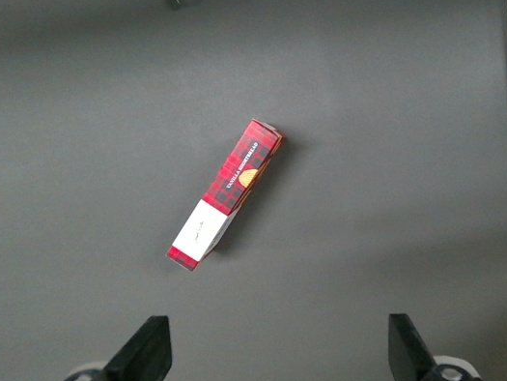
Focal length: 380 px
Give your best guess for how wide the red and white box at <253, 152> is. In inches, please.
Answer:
about 1.9 inches
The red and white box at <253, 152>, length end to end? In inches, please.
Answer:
about 8.6 inches
